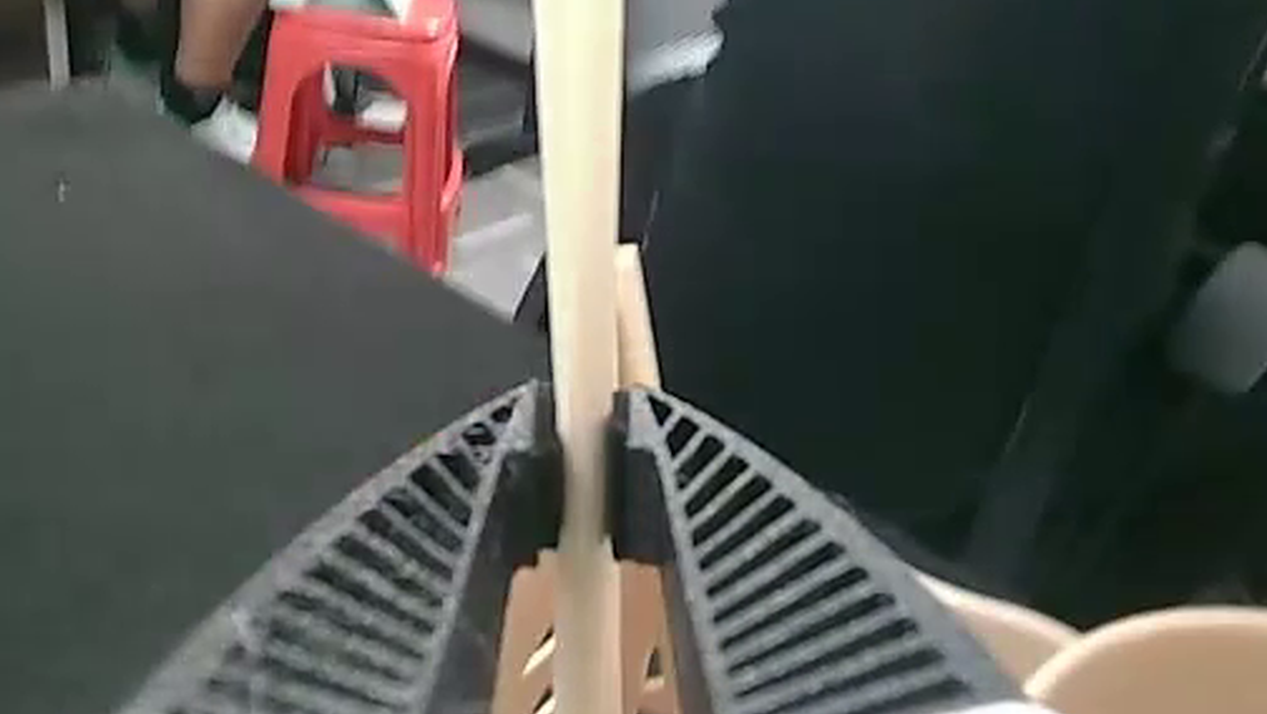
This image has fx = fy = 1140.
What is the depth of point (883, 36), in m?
0.604
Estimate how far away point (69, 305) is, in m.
0.420
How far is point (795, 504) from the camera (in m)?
0.105
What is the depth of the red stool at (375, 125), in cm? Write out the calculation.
Actual span: about 21.1 cm
Edges: (260, 125), (453, 125)
Span in the image = 453 - 260 = 193 px
Depth = focal length * actual span / span in the image = 1140 * 21.1 / 193 = 124.6 cm
